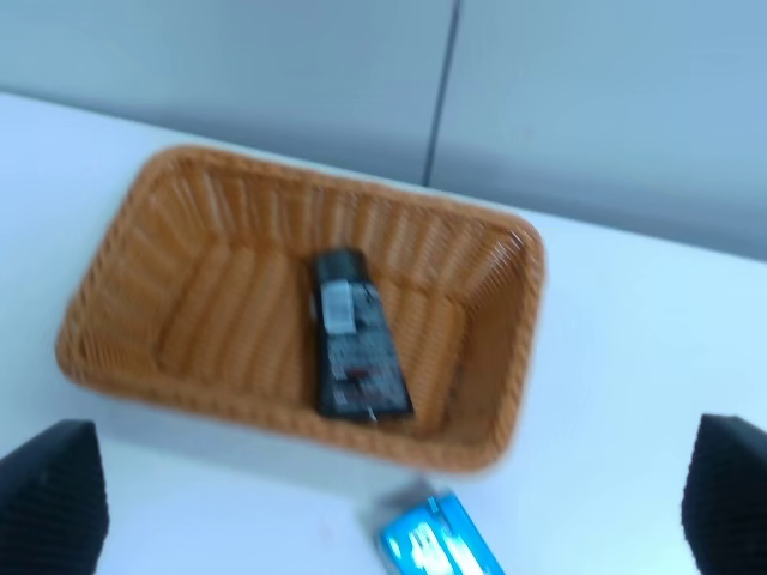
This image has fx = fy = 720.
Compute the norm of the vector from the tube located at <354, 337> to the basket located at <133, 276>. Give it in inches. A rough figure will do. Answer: Looks like 6in.
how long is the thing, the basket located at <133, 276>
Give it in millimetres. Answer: Roughly 297mm.
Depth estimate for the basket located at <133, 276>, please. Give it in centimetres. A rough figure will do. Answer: 51cm, roughly.
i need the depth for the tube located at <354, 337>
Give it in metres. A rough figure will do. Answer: That's 0.50m.
